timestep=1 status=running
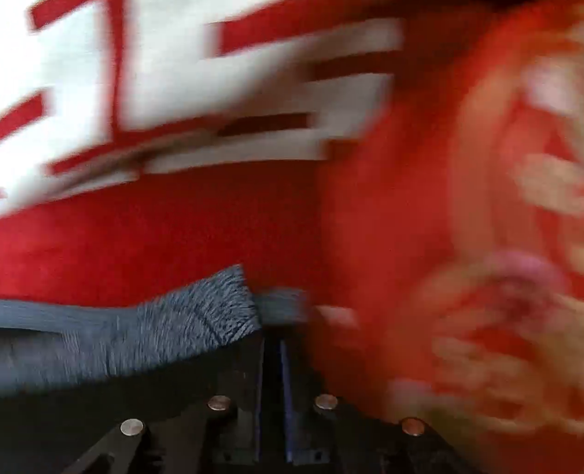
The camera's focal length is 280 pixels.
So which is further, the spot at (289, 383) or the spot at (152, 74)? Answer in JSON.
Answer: {"result": "spot at (152, 74)"}
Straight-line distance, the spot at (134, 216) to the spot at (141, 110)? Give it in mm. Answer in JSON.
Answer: {"result_mm": 70}
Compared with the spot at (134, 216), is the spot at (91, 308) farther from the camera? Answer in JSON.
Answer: {"result": false}
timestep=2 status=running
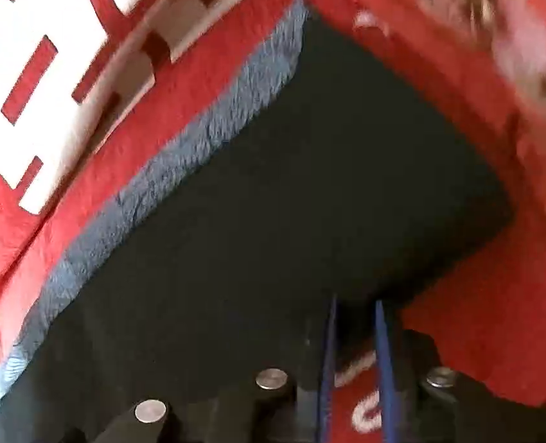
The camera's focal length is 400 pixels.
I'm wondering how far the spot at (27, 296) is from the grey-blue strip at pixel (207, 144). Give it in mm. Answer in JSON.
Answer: {"result_mm": 286}
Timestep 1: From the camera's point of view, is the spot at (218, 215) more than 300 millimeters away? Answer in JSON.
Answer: {"result": false}
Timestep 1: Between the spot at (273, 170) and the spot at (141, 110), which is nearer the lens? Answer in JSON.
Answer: {"result": "spot at (141, 110)"}
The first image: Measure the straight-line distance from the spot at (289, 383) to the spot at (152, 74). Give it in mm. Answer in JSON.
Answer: {"result_mm": 150}
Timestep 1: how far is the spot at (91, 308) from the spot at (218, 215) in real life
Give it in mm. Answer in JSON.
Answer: {"result_mm": 101}
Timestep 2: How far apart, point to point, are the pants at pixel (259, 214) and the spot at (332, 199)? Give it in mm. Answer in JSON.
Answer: {"result_mm": 40}
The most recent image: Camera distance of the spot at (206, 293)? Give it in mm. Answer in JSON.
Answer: {"result_mm": 200}
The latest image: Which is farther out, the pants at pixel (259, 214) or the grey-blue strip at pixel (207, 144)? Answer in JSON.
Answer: {"result": "grey-blue strip"}
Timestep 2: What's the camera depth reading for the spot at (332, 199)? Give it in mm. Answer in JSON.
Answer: {"result_mm": 166}
